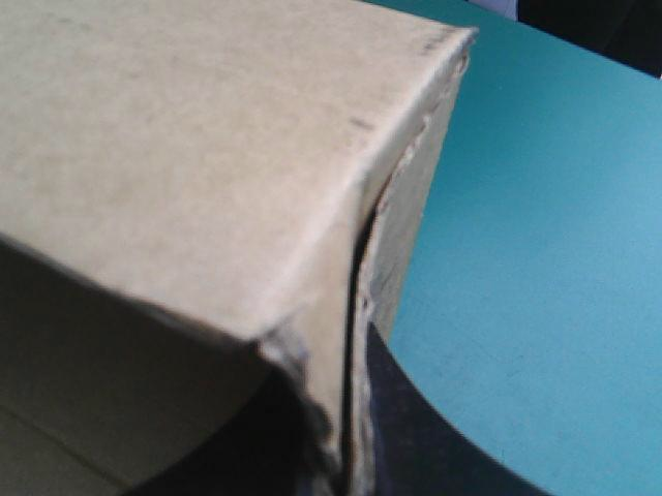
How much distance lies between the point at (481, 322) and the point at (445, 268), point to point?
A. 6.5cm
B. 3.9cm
B
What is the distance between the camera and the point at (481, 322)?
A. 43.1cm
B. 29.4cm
B
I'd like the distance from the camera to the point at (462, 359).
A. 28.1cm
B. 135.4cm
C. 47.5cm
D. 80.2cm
A
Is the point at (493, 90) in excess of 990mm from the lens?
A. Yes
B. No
B
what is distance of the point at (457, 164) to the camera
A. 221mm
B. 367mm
B
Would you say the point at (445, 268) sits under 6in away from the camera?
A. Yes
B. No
B
